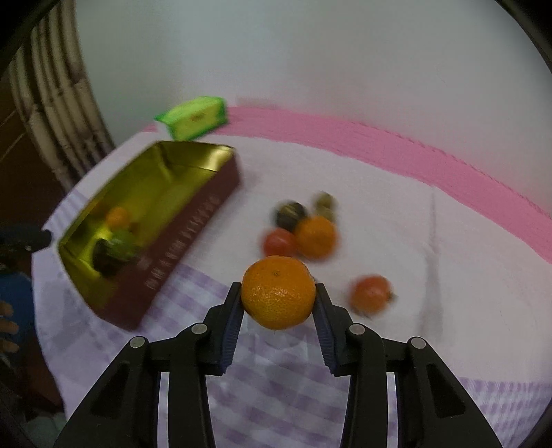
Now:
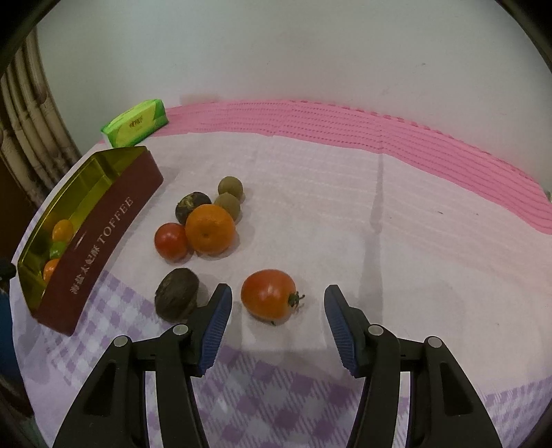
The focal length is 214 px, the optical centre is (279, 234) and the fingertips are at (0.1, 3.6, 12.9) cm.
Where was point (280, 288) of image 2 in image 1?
[382, 289]
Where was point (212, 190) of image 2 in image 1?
[304, 201]
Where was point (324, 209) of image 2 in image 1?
[396, 229]
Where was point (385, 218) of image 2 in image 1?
[439, 241]
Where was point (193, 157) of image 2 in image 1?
[269, 164]
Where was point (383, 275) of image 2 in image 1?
[441, 287]
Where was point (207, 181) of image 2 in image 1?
[291, 190]
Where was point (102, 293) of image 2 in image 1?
[187, 290]
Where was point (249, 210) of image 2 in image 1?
[339, 223]
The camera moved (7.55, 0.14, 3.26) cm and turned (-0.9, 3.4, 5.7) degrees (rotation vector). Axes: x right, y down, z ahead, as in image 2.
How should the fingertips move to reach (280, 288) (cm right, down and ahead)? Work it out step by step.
In image 1: (382, 289)
Lens distortion: too large to triangulate
Depth ≈ 11.8 cm
Right of the camera = (x - centre x) * depth / focal length = (280 - 279) * 11.8 / 214 = 0.1 cm
Down from the camera = (y - centre y) * depth / focal length = (288 - 234) * 11.8 / 214 = 3.0 cm
Offset = (right, down, depth) - fingertips = (0.1, 3.0, 11.8) - (0.1, 3.6, 12.9) = (0.0, -0.6, -1.1) cm
Would closing now pinch that exact spot? yes
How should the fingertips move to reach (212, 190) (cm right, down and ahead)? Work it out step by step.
In image 1: (304, 201)
Lens distortion: small
With the camera's turn undone = (304, 201) rotated by (0.9, -3.4, -5.7) degrees = (288, 196)
Disparity in x = 288 - 212 = 76 px
Pixels from centre = 288 - 279 = 9 px
Depth = (focal length * move right - pixels from centre * move ahead) / disparity = (214 * 7.55 - 9 * 3.26) / 76 = (1615.7 - 29.34) / 76 = 1586.36 / 76 = 20.9 cm
Right of the camera ≈ -6.9 cm
Down from the camera ≈ -4.5 cm
Offset = (right, down, depth) - fingertips = (-6.9, -4.5, 20.9) - (0.1, 3.6, 12.9) = (-7.0, -8.1, 8.0) cm
Would closing now pinch that exact spot? no
